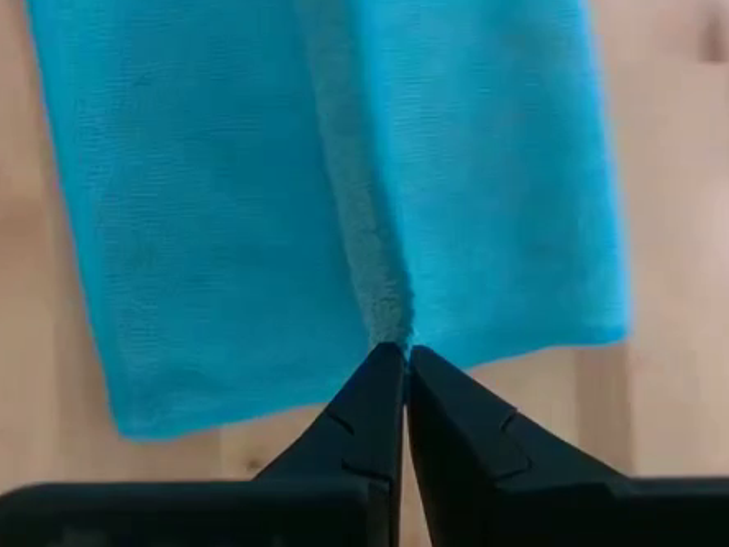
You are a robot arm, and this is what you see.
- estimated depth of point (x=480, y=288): 16.2 cm.
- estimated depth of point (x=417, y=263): 15.9 cm.
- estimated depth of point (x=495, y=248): 16.3 cm.
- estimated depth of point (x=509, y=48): 16.5 cm.
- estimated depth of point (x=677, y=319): 17.8 cm.
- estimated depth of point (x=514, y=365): 17.0 cm.
